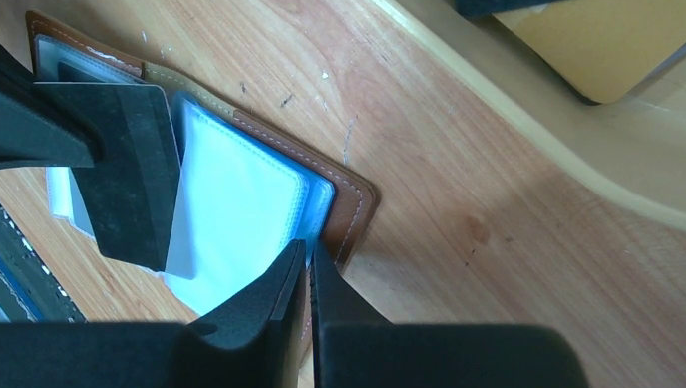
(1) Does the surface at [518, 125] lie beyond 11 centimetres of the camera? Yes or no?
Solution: No.
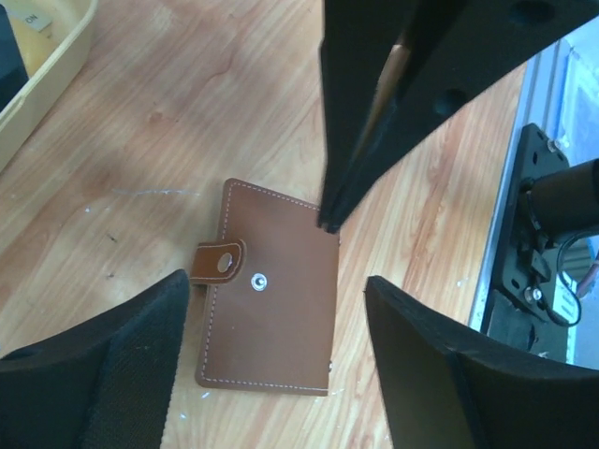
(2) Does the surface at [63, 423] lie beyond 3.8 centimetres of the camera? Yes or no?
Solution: Yes.
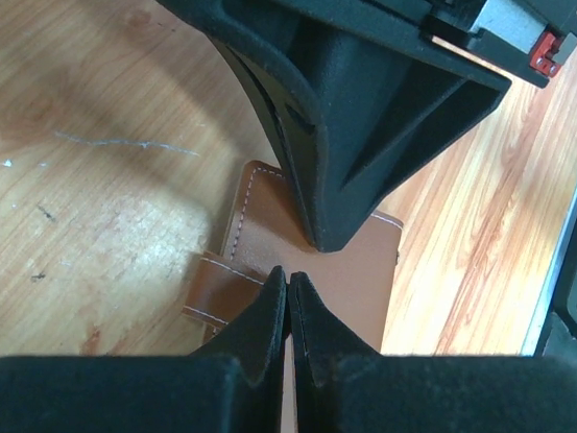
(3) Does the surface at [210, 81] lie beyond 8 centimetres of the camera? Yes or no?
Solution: Yes.
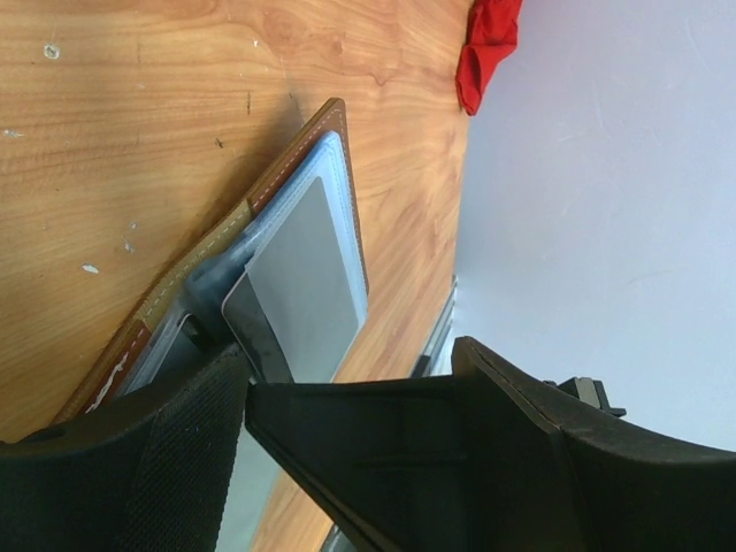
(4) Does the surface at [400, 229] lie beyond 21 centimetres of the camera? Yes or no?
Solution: Yes.
